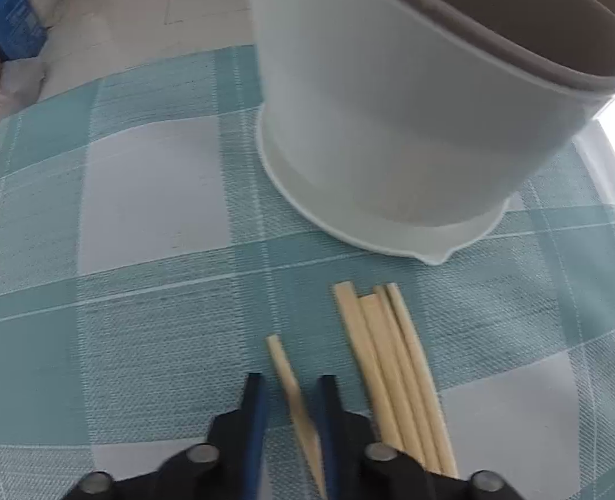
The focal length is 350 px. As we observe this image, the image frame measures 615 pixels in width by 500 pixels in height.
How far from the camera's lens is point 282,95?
0.09 metres

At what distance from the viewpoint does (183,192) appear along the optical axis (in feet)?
0.49

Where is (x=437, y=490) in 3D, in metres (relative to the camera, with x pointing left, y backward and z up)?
(-0.032, -0.064, -0.055)

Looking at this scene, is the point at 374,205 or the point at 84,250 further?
the point at 84,250

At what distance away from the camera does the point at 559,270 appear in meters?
0.15

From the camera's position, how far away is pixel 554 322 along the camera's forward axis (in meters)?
0.14

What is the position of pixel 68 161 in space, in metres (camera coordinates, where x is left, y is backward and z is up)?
(0.125, -0.152, 0.052)

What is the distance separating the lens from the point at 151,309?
12.9 centimetres

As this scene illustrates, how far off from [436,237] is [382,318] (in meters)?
0.04

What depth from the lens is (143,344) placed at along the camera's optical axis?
0.12 metres

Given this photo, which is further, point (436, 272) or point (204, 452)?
point (436, 272)

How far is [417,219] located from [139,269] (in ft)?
0.36

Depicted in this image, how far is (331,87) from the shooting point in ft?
0.24

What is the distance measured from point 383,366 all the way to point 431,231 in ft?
0.17

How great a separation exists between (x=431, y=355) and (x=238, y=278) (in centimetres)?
8.3

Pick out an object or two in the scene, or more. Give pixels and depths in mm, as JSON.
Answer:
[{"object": "tablecloth", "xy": [153, 231], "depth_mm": 141}, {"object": "chopsticks", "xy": [396, 368], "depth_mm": 124}, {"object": "utensil holder", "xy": [404, 100], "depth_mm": 65}]

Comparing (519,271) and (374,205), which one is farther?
(519,271)

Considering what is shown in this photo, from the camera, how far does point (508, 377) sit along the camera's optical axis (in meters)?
0.13
